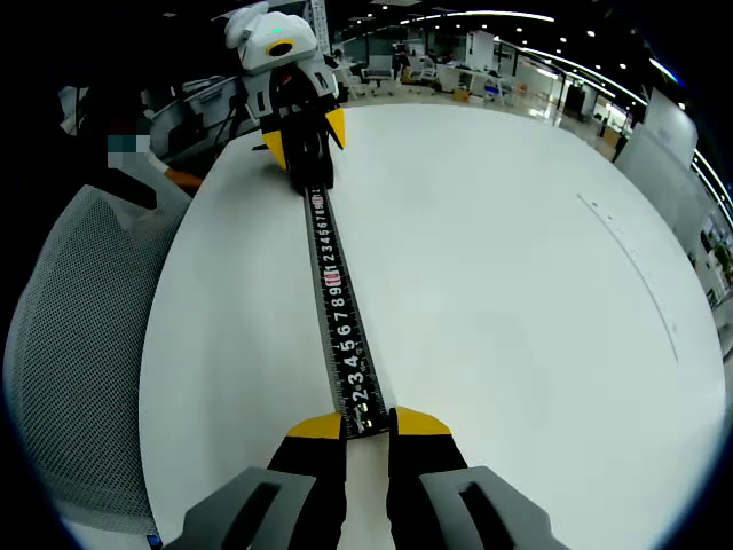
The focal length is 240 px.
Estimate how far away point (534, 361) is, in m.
0.135
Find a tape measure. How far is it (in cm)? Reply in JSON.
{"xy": [352, 375], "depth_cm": 12.8}
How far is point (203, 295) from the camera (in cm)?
17.8
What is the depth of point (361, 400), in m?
0.119
